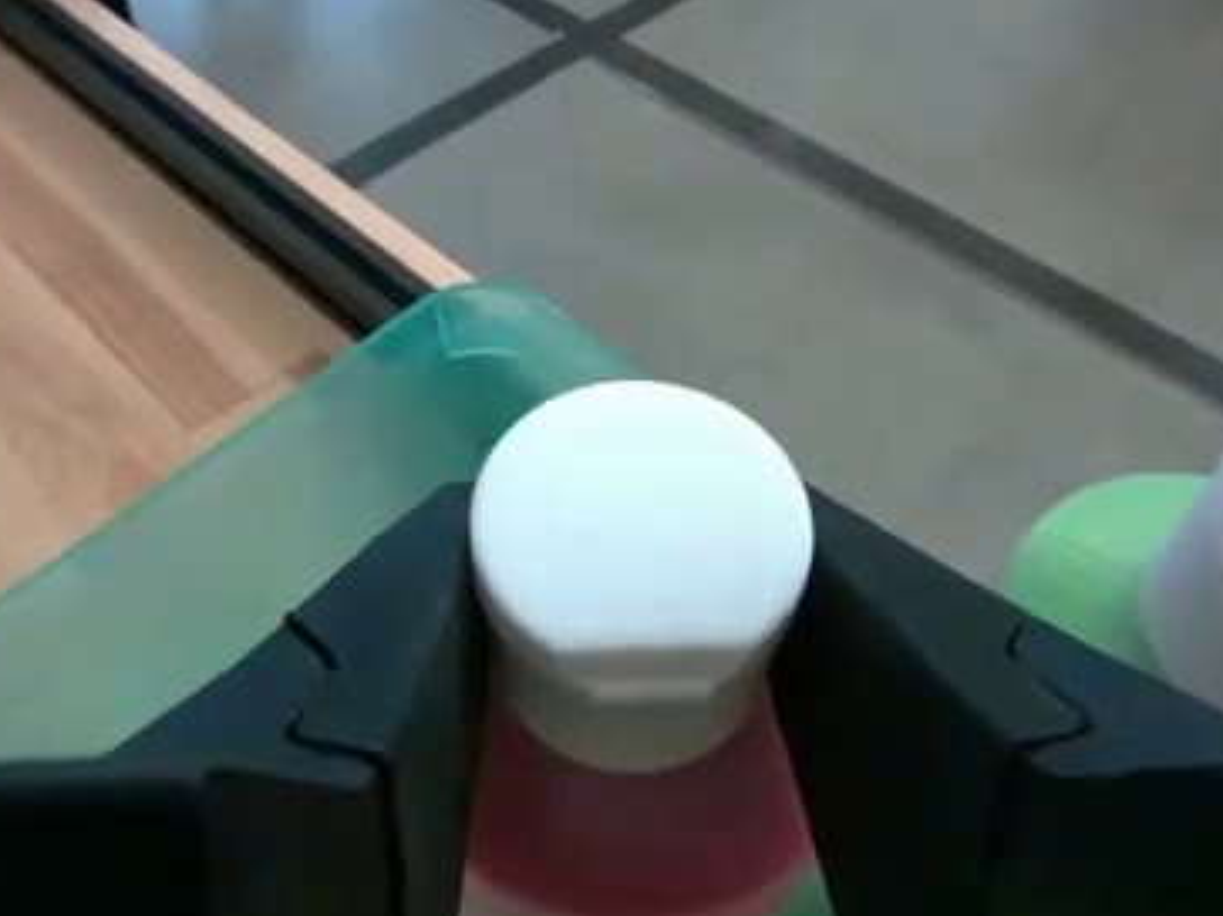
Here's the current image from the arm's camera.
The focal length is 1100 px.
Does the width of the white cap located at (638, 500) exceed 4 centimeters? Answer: No.
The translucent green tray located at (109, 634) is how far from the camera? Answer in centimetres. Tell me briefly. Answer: Approximately 21.0 centimeters.
